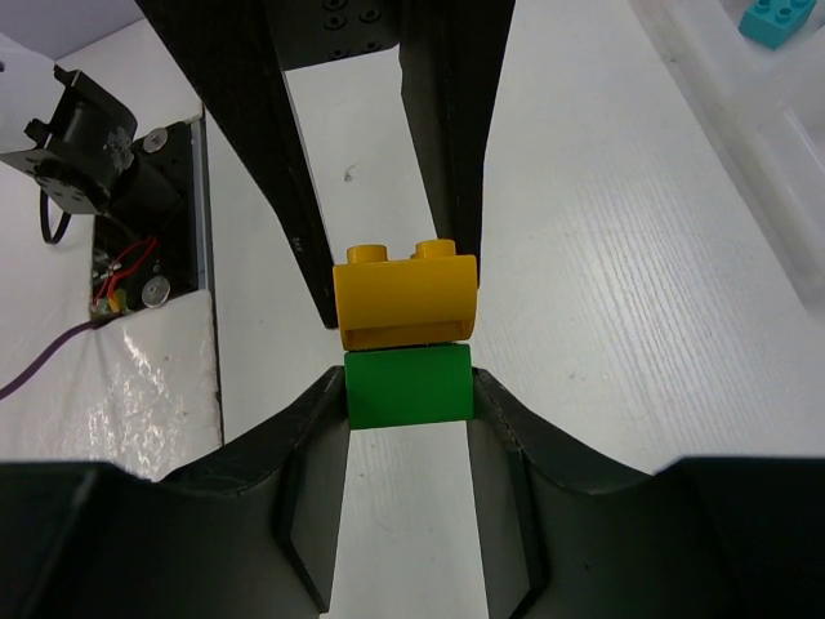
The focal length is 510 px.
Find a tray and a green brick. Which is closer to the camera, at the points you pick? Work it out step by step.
Tray: at (735, 97), depth ≈ 32.8 cm
Green brick: at (410, 384), depth ≈ 12.5 cm
Compare the depths: 12.5 < 32.8
Closer to the camera: green brick
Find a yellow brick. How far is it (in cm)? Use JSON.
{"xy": [406, 297], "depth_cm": 11.4}
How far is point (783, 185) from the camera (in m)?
0.306
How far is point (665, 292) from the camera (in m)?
0.334
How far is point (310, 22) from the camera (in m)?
0.132
